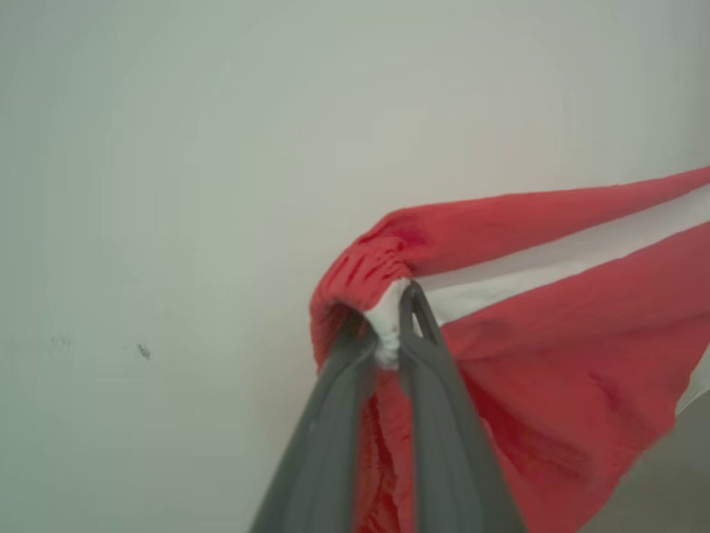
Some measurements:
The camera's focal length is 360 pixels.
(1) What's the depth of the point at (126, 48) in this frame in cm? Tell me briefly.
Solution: 16.2 centimeters.
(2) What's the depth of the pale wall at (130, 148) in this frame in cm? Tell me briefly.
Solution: 17.0 centimeters.
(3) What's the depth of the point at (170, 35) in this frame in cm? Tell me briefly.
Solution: 16.8 centimeters.
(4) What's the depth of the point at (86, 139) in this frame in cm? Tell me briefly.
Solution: 16.3 centimeters.
